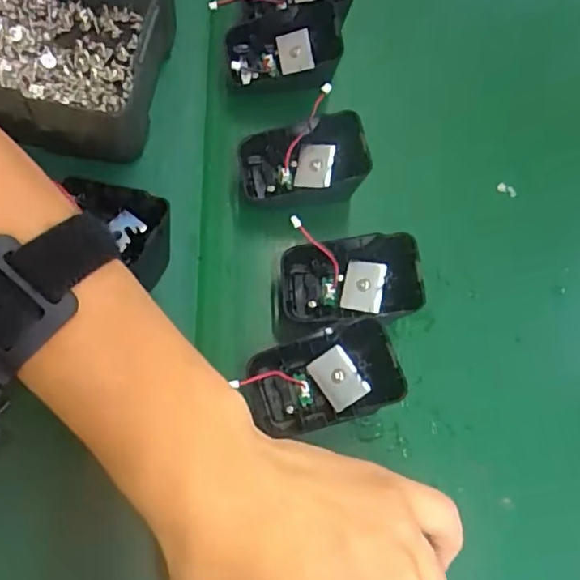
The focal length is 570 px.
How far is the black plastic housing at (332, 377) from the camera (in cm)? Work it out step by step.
Opposite edges: (249, 408), (396, 358)
True span ≈ 7.6 cm
Span in the image = √((396 − 249)² + (408 − 358)²) = 155 px
Distance = focal length × true span / span in the image = 570 × 7.6 / 155 = 27.9 cm
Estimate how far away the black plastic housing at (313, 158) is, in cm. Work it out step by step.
Opposite edges: (238, 175), (370, 152)
True span ≈ 7.6 cm
Span in the image = √((370 − 238)² + (175 − 152)²) = 134 px
Distance = focal length × true span / span in the image = 570 × 7.6 / 134 = 32.3 cm
